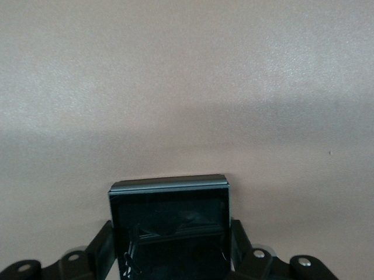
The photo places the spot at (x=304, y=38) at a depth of 135 millimeters.
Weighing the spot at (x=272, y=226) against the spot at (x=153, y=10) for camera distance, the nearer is the spot at (x=153, y=10).
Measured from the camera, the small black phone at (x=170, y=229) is 137 millimeters away.
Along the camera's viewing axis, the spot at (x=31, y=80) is 135 millimeters out.
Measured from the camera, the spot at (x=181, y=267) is 140 millimeters away.
